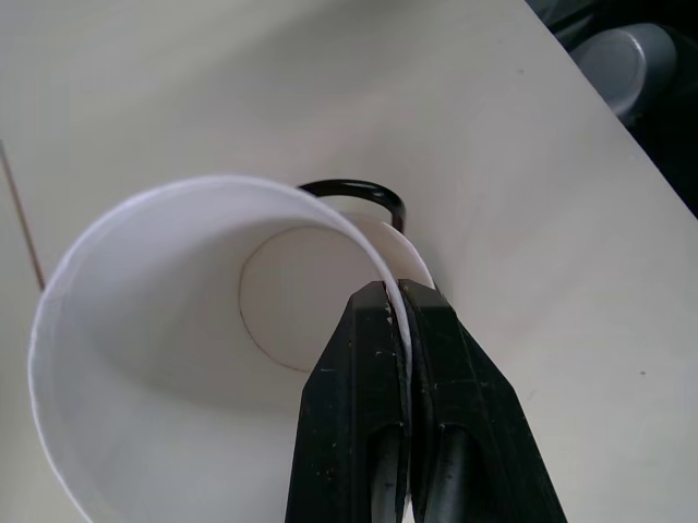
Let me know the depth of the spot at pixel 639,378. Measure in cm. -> about 23.2 centimeters
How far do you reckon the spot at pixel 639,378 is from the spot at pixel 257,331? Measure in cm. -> about 20.7 centimeters
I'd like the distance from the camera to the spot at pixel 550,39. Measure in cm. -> about 28.8 centimeters
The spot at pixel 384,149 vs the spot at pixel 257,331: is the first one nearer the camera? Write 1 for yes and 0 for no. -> 0
